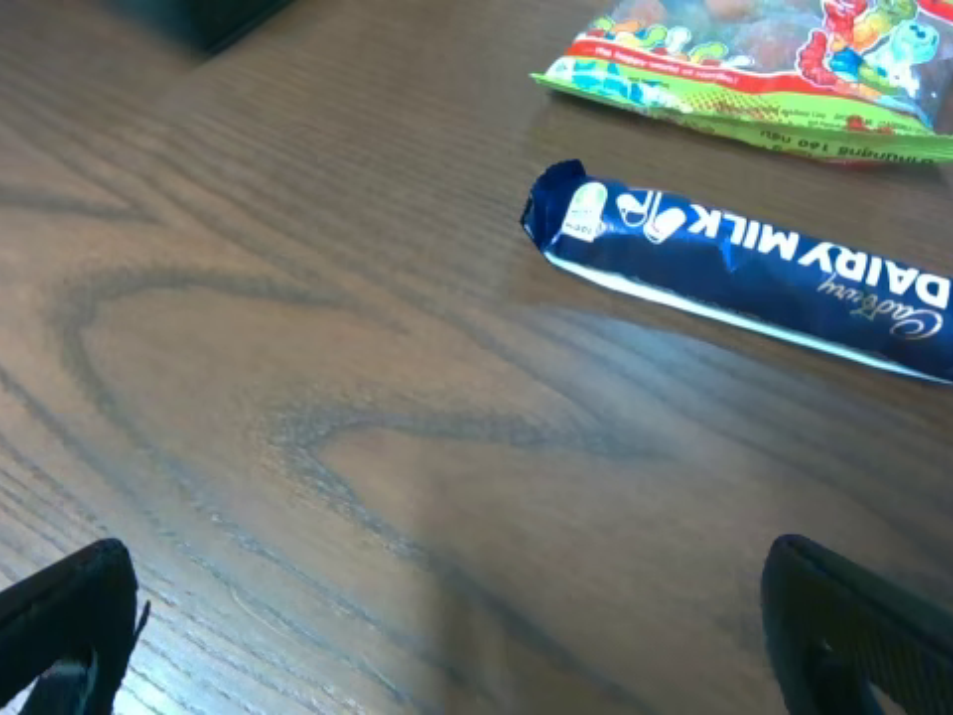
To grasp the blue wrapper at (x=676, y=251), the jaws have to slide right.
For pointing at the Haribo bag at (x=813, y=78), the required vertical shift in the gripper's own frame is up.
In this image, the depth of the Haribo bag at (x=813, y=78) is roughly 22.2 cm.
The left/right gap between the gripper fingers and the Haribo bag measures 12.9 cm right.
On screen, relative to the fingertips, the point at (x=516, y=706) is lower.
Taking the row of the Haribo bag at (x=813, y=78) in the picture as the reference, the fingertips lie below it.
